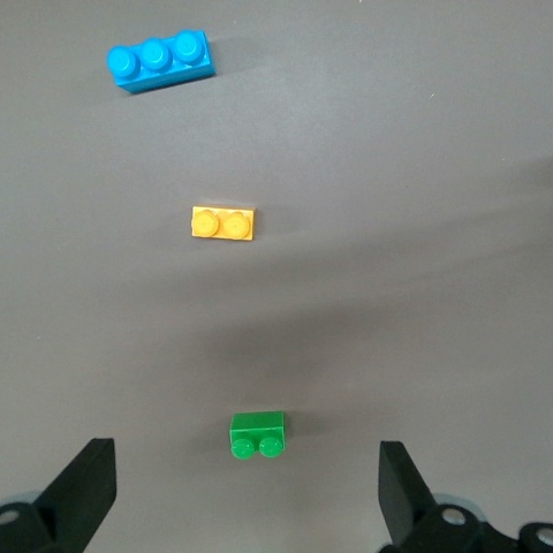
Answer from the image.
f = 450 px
Who's closer to the camera, the blue three-stud brick at (160,63) or the green brick at (257,436)? the blue three-stud brick
Any idea how wide the green brick at (257,436) is? A rough figure will do. approximately 6cm
How far would I have to move to get from the blue three-stud brick at (160,63) to the green brick at (257,436) in a straight line? A rough figure will do. approximately 40cm
